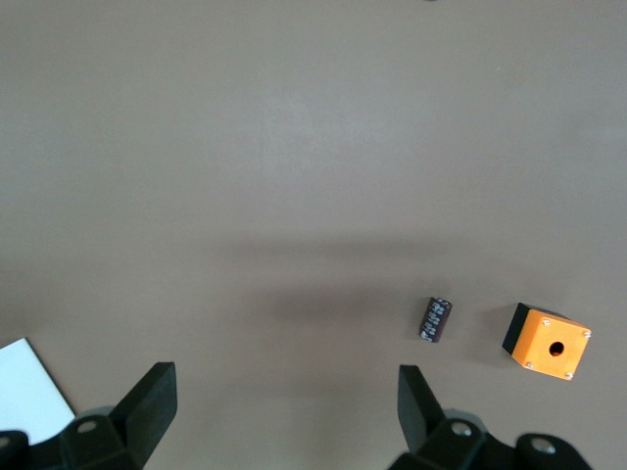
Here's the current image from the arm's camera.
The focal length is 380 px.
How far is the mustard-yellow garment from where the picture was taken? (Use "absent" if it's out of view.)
absent
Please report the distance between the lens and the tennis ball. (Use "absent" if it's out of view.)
absent
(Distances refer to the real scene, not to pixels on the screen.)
Compute the norm of the vector from pixel (395,432) to pixel (161,367).
Roughly 56.6 cm.
